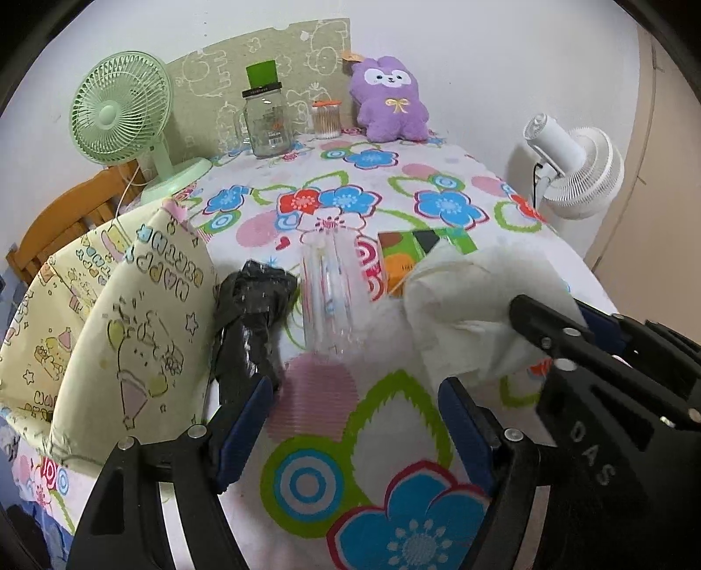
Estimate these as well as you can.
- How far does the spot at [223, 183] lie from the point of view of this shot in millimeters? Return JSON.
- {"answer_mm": 373}
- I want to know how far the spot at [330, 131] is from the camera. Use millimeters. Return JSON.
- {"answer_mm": 463}
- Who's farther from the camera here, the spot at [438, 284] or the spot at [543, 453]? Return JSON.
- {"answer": "spot at [438, 284]"}
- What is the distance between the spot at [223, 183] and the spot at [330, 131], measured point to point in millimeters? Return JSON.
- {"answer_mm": 243}
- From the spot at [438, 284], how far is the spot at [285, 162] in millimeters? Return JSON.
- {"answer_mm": 386}
